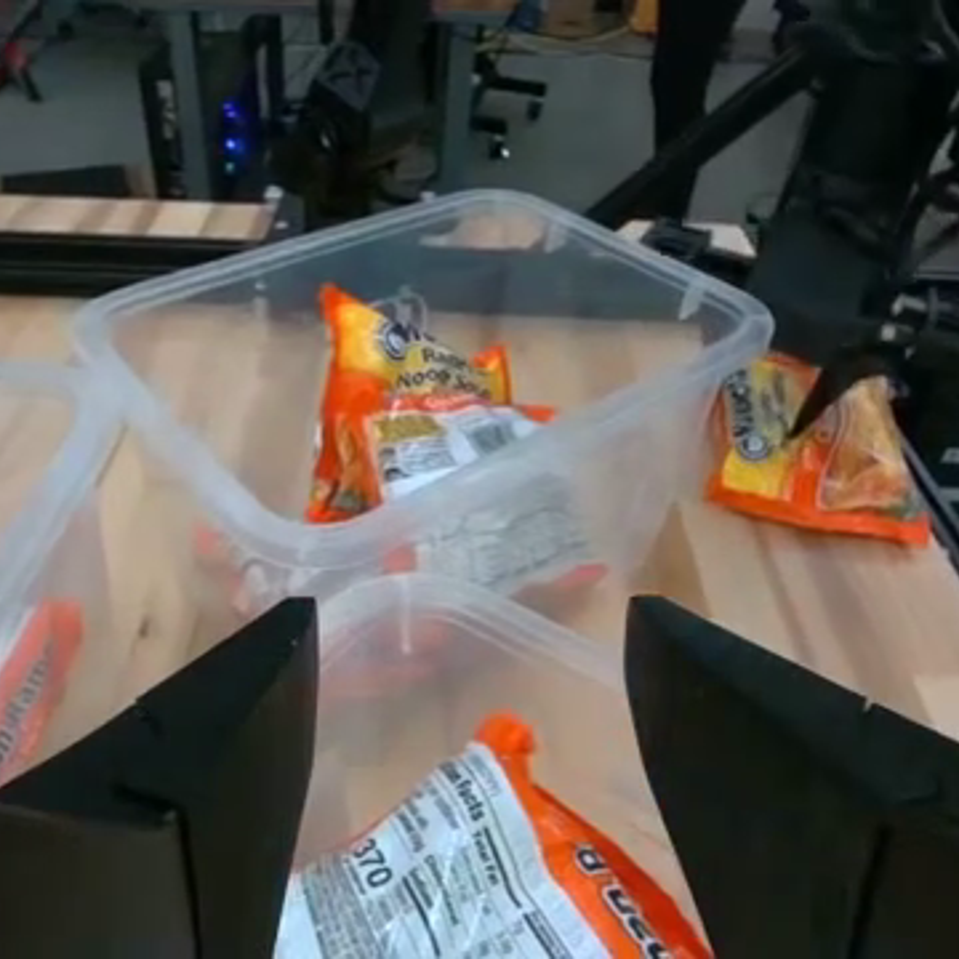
**Under the convention that brightness falls off with distance from the lens in a depth image, which object shows up more brightly, the orange packet at (824, 480) or the noodle packet at (480, 877)? Return JSON.**
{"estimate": "the noodle packet"}

**If someone denied that the noodle packet at (480, 877) is farther from the camera than the orange packet at (824, 480), would they be right or wrong? Return JSON.**
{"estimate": "right"}

**If the column index for the orange packet at (824, 480) were accidentally copied from the noodle packet at (480, 877), would it be too large or too small, with columns numbered left to right? Return JSON.**
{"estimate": "too small"}

**Counting the noodle packet at (480, 877) and the orange packet at (824, 480), how many lie further left in the image than the orange packet at (824, 480): none or one? Return JSON.**
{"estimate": "one"}

**If the image is read out row by row starting from the top, is the orange packet at (824, 480) reached before the noodle packet at (480, 877)? Return JSON.**
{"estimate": "yes"}

**Which of the noodle packet at (480, 877) or the orange packet at (824, 480) survives longer if the picture is cropped upward from its bottom? Return JSON.**
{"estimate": "the orange packet"}

